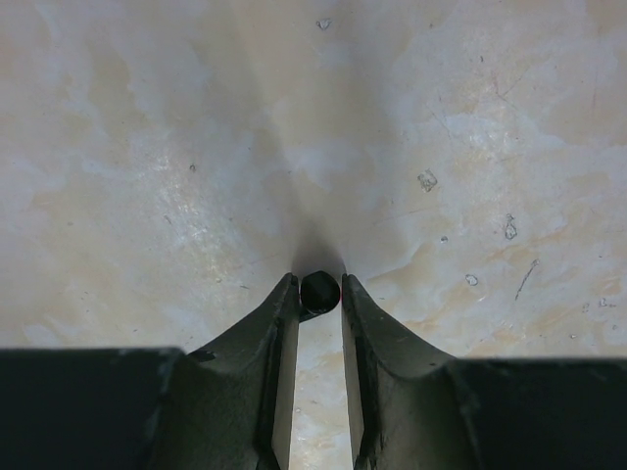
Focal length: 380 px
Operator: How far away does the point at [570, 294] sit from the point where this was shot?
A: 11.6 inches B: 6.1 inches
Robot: B: 6.1 inches
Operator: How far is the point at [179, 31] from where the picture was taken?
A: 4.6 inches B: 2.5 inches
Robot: A: 4.6 inches
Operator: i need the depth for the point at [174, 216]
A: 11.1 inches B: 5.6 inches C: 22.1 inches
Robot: B: 5.6 inches
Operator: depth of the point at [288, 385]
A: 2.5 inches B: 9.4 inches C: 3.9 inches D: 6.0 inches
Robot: C: 3.9 inches
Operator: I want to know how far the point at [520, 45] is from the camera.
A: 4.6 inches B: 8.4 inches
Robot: A: 4.6 inches
